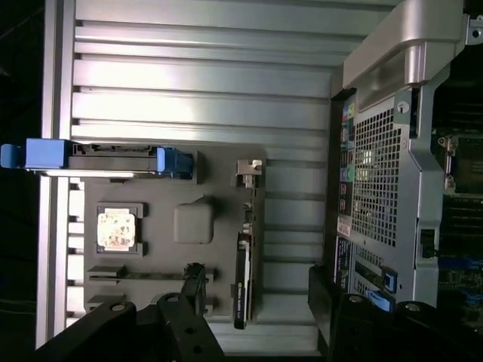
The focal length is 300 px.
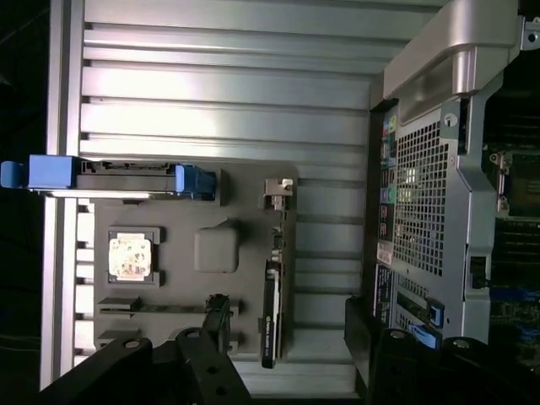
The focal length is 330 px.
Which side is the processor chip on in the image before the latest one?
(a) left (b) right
(a) left
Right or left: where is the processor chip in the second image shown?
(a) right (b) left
(b) left
